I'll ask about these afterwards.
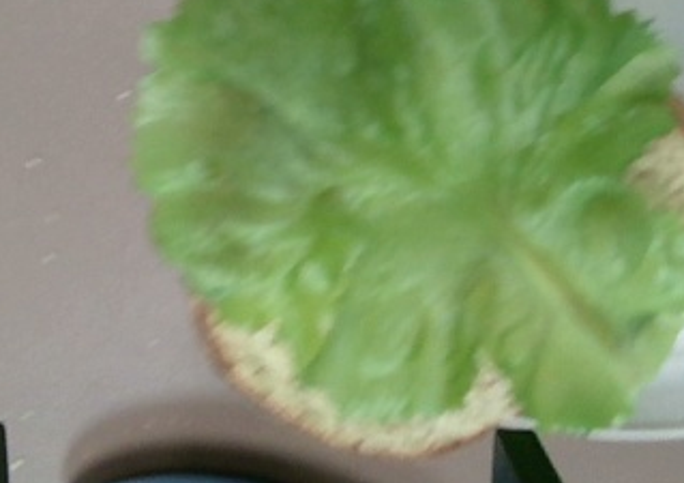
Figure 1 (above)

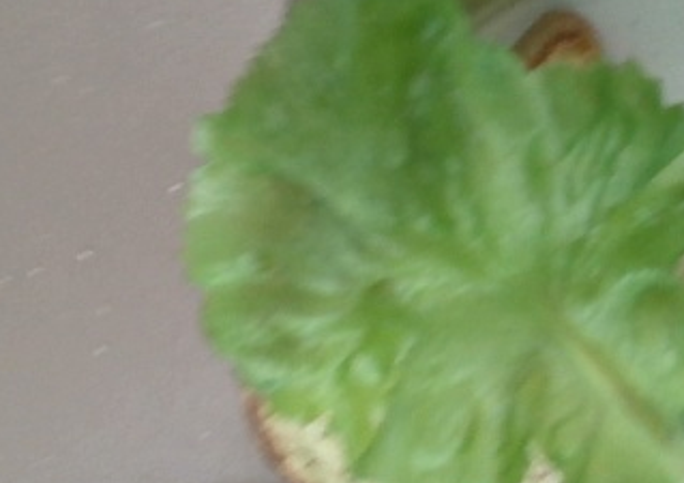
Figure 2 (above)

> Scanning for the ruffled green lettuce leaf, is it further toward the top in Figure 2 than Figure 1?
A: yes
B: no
B: no
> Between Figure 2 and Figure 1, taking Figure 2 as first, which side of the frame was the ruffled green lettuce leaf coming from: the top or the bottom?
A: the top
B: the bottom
B: the bottom
